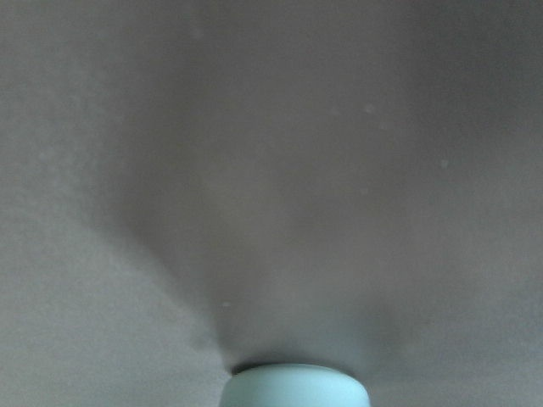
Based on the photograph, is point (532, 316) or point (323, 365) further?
point (323, 365)

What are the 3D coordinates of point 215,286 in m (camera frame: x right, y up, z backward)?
(-0.014, -0.020, -0.098)

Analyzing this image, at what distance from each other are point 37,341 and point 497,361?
0.516 feet

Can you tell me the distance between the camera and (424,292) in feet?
0.314

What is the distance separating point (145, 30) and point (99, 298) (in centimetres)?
8.2

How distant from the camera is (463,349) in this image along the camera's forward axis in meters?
0.125

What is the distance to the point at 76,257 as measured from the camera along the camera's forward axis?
0.090 m

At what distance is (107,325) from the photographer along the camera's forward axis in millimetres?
122

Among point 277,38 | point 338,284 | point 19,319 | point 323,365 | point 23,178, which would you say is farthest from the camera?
point 323,365

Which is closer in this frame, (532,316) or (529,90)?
(529,90)

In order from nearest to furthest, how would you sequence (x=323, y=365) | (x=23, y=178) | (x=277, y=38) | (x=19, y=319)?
(x=277, y=38) → (x=23, y=178) → (x=19, y=319) → (x=323, y=365)

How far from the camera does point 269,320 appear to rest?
11.3 centimetres

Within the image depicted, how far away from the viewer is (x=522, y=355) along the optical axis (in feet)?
0.417

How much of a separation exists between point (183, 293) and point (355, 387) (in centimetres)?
8.1

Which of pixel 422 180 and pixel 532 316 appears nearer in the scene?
pixel 422 180

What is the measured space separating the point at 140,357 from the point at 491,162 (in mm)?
134

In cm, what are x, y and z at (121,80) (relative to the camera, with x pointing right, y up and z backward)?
(-2.0, 1.7, -5.3)

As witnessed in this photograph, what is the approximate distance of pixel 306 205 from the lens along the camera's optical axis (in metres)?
0.071

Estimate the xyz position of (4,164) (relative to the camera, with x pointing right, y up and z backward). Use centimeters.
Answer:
(-4.5, 0.7, -6.6)

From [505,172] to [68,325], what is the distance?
0.126 m

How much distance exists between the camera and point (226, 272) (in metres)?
0.092

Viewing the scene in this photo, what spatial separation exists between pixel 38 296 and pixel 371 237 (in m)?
0.090

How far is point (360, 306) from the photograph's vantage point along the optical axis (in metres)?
0.103
